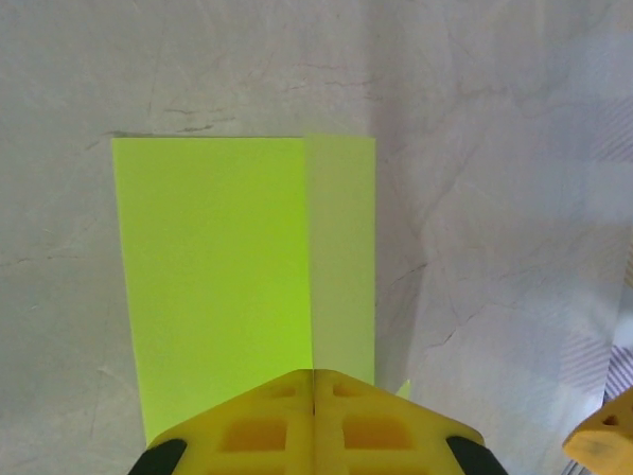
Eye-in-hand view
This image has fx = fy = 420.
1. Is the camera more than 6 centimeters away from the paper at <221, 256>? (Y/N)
Y
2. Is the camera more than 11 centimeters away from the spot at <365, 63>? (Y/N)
Y
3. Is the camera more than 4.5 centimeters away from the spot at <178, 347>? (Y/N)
Y
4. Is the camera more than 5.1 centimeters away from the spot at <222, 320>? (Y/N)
Y
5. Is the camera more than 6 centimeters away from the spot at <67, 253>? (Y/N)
Y
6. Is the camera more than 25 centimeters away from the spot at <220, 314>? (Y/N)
N
